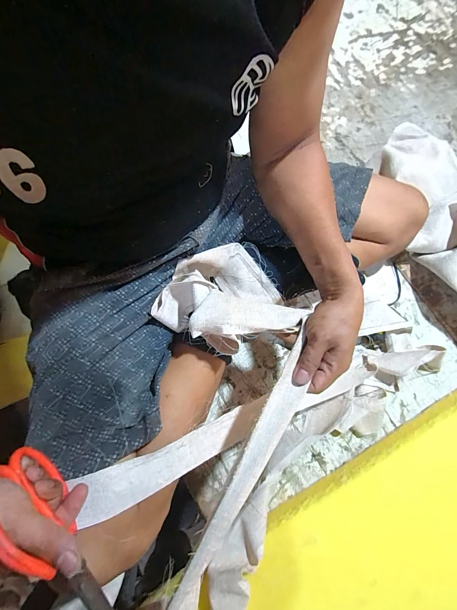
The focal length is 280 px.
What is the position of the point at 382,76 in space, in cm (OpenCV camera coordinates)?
(38.5, -57.0, 69.6)

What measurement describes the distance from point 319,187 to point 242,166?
0.463 ft

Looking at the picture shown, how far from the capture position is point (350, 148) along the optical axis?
645mm

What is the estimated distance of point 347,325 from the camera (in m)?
0.344

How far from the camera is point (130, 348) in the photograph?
379 mm

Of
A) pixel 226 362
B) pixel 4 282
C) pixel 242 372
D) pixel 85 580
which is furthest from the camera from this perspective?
pixel 4 282

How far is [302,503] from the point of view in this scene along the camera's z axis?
438mm

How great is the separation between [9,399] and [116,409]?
3.785ft

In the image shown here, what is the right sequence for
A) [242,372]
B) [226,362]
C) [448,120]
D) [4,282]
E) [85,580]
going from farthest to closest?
1. [4,282]
2. [448,120]
3. [242,372]
4. [226,362]
5. [85,580]

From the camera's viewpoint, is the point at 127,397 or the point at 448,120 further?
the point at 448,120

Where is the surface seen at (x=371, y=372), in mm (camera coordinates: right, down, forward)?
(258, 122, 503)

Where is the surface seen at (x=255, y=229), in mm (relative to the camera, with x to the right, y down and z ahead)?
(46, -126, 466)

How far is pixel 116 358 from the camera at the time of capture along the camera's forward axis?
36.7 cm

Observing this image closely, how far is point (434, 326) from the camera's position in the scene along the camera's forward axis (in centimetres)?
56.5

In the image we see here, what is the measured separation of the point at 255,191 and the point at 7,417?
4.278 feet

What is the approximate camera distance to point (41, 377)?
1.175 ft

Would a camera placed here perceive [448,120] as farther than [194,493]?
Yes

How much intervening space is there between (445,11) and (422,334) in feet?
2.782

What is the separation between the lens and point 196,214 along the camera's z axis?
13.99 inches

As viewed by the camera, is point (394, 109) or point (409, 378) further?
point (394, 109)

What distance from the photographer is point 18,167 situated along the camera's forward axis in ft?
0.636

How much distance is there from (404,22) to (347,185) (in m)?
0.640

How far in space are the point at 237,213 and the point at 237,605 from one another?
0.551 m
